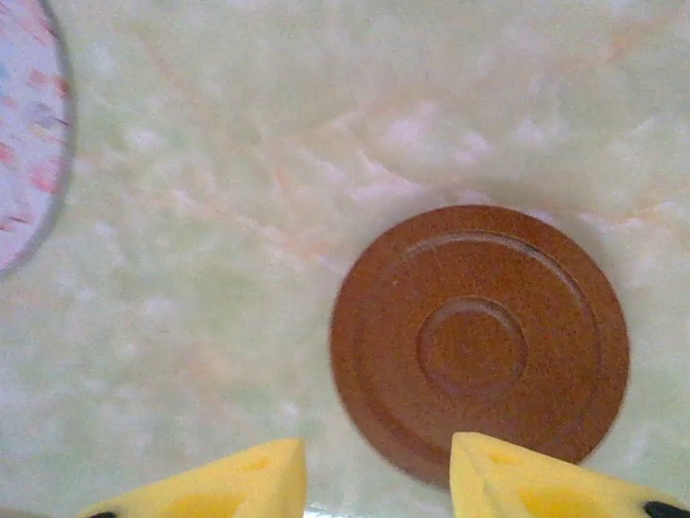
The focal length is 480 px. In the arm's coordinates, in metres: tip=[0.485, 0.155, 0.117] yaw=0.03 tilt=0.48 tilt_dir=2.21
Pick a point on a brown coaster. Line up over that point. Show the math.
Brown coaster: pixel (479, 343)
Spot straight below the gripper: (446, 355)
Gap right in the picture ≈ 0.012 m
Gap up in the picture ≈ 0.005 m
Picture right, in the arm's axes = (cos(yaw), sin(yaw)) = (cos(0.03), sin(0.03)) = (1.000, 0.030)
Picture up, in the arm's axes = (-sin(yaw), cos(yaw)) = (-0.030, 1.000)
Move = gap right × picture right + gap up × picture up = 0.012 × (1.000, 0.030) + 0.005 × (-0.030, 1.000) = (0.012, 0.005) m
Target = tip + move = (0.485, 0.155) + (0.012, 0.005) = (0.497, 0.160) m
Length of the move = √(0.012² + 0.005²) = 0.013 m
Lined up already (within 0.02 m)? 0.013 < 0.02, so yes
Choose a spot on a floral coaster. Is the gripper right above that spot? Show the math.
Floral coaster: pixel (12, 136)
Spot straight below the gripper: (446, 355)
Gap right in the picture ≈ -0.215 m
Gap up in the picture ≈ 0.102 m
Picture right, in the arm's axes = (cos(yaw), sin(yaw)) = (cos(0.03), sin(0.03)) = (1.000, 0.030)
Picture up, in the arm's axes = (-sin(yaw), cos(yaw)) = (-0.030, 1.000)
Move = gap right × picture right + gap up × picture up = -0.215 × (1.000, 0.030) + 0.102 × (-0.030, 1.000) = (-0.218, 0.096) m
Target = tip + move = (0.485, 0.155) + (-0.218, 0.096) = (0.267, 0.251) m
Length of the move = √((-0.218)² + 0.096²) = 0.238 m
Lined up (within 0.02 m)? 0.238 ≥ 0.02, so no
